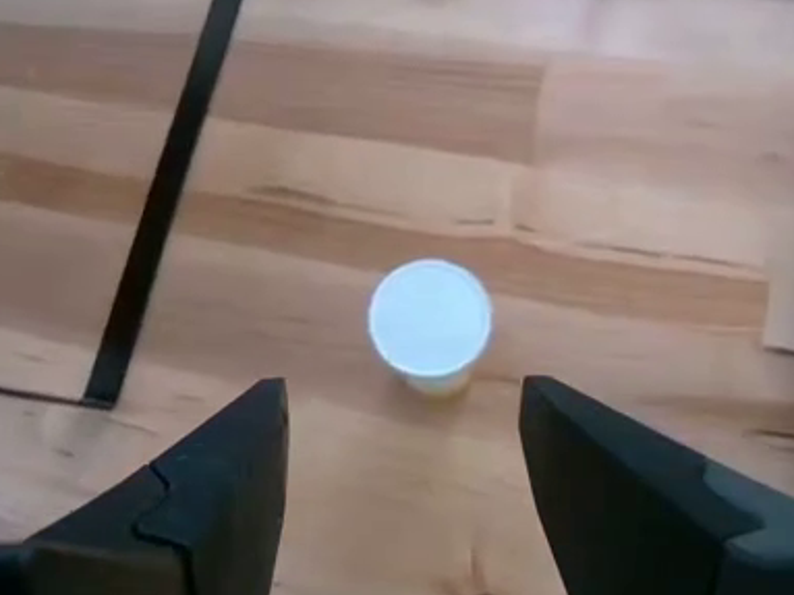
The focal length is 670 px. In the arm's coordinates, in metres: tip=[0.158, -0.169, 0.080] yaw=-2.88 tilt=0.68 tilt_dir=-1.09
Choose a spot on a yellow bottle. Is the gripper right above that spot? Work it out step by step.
Yellow bottle: pixel (430, 322)
Spot straight below the gripper: (444, 444)
Offset right in the image ≈ 0.002 m
Offset up in the image ≈ 0.021 m
Image right, in the arm's axes = (cos(yaw), sin(yaw)) = (cos(-2.88), sin(-2.88)) = (-0.966, -0.259)
Image up, in the arm's axes = (-sin(yaw), cos(yaw)) = (0.259, -0.966)
Move = offset right × image right + offset up × image up = 0.002 × (-0.966, -0.259) + 0.021 × (0.259, -0.966) = (0.004, -0.021) m
Goal = tip + move = (0.158, -0.169) + (0.004, -0.021) = (0.162, -0.190) m
Length of the move = √(0.004² + (-0.021)²) = 0.021 m
Lined up (within 0.02 m)? 0.021 ≥ 0.02, so no
